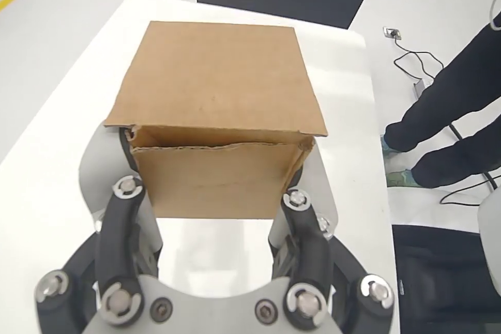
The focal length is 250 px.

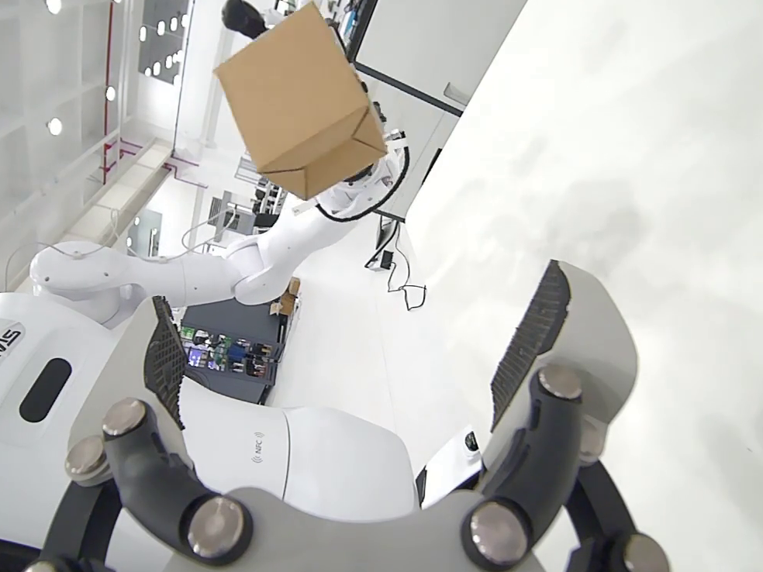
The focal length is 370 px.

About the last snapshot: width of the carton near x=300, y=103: 8.4 centimeters
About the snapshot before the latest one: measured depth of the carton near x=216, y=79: 10.9 centimeters
